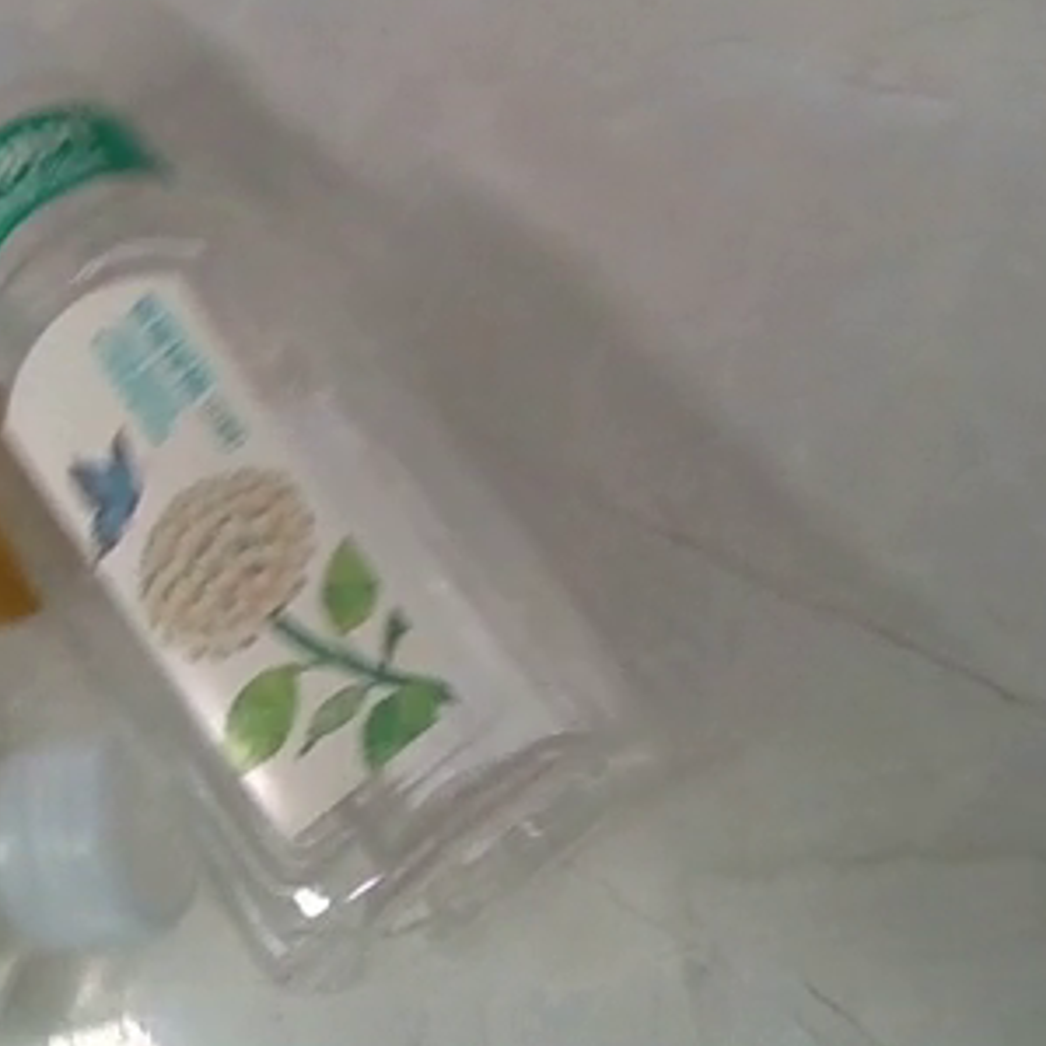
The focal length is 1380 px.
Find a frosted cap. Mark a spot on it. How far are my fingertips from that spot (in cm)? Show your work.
Where the fingertips would meet: pixel (390, 914), depth ~ 9.3 cm
Frosted cap: pixel (85, 865), depth ~ 18.2 cm
Ahead = object depth - fingertip depth = 18.2 - 9.3 = 8.9 cm
Right of the fingertips ~ -3.9 cm
Down from the fingertips ~ 2.7 cm
Straight-line distance = sqrt(ahead**2 + right**2 + down**2) = sqrt(8.9**2 + (-3.9)**2 + 2.7**2) = 10.1 cm
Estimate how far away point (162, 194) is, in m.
0.204
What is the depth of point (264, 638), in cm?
16.4
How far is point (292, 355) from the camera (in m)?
0.173
